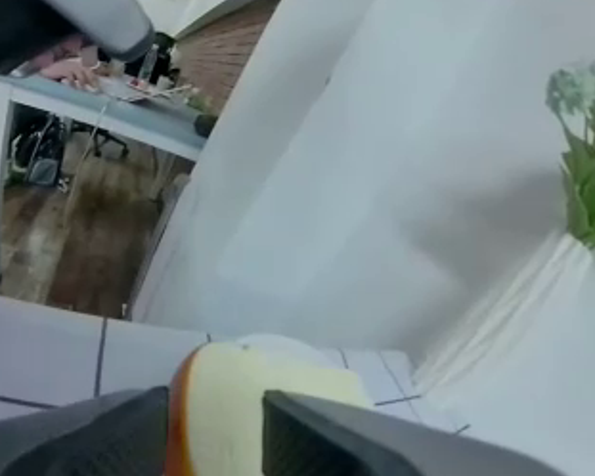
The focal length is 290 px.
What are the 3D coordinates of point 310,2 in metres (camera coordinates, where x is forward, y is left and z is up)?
(0.477, -0.050, 0.444)

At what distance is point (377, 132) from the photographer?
0.45 meters

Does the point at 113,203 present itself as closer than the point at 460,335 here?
No

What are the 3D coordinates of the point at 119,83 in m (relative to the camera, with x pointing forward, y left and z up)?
(0.898, 0.655, 0.621)

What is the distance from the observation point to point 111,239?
4.168 feet

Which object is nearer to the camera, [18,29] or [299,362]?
[18,29]

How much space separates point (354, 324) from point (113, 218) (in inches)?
58.25

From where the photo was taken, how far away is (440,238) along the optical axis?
420 mm

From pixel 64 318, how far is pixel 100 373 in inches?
1.48

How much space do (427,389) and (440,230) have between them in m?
0.22

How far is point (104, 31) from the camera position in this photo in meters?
0.09

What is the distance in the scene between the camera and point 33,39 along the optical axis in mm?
86

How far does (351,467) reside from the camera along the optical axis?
0.06 metres

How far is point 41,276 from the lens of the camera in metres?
0.84

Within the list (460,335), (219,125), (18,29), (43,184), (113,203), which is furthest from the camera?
(113,203)

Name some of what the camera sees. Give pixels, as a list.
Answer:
- bread (224, 454)

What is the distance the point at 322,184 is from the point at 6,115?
81.2 centimetres

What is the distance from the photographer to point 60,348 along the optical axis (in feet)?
0.33
